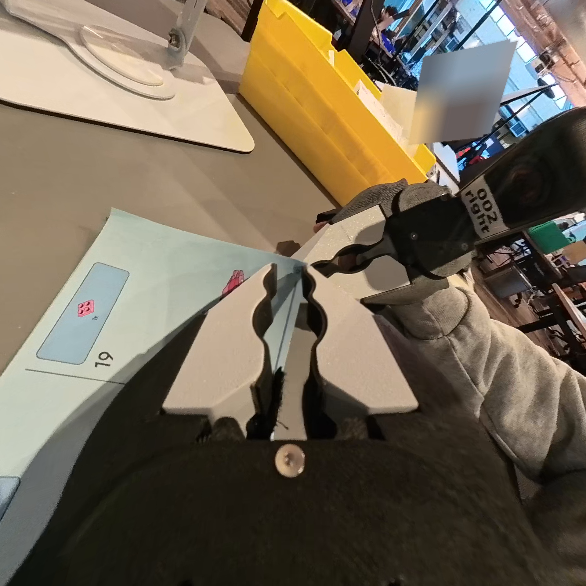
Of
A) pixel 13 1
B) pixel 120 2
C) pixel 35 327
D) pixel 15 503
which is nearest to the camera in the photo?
pixel 15 503

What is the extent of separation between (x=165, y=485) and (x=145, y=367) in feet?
0.12

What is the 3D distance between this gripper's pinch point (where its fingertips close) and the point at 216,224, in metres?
0.09

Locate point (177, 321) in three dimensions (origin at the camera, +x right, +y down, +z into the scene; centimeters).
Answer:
(-6.9, 1.7, 14.7)

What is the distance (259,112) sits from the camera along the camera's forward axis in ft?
1.11

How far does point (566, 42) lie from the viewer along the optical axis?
12.757 ft

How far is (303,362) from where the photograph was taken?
0.19 meters

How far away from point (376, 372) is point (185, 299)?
0.13 m

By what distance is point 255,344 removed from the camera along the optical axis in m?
0.08

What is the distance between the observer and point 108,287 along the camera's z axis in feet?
0.44

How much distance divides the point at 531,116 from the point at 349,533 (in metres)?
7.19

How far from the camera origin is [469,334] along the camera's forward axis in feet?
0.82

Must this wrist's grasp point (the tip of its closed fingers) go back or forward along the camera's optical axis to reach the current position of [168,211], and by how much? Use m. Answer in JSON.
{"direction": "forward", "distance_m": 0.028}

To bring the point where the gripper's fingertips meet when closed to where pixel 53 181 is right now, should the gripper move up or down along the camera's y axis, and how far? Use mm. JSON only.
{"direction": "up", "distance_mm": 50}

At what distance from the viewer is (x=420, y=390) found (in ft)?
0.22

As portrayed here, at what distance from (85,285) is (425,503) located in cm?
16.2

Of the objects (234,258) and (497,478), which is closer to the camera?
(497,478)

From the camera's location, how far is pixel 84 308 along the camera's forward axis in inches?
4.85

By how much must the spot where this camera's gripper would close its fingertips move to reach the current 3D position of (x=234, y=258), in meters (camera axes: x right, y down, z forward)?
(-0.042, -0.009, 0.023)

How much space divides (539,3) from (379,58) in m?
2.38

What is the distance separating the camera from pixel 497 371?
267mm

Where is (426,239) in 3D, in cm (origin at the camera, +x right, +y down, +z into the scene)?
(9.7, -3.9, 17.9)

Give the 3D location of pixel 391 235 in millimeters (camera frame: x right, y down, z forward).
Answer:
(76, -44, 190)

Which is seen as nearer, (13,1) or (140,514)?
(140,514)

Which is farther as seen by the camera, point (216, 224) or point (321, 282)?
point (216, 224)

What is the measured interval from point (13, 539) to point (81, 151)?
0.652 feet

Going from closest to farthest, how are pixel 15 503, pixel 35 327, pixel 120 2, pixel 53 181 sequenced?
pixel 15 503
pixel 35 327
pixel 53 181
pixel 120 2
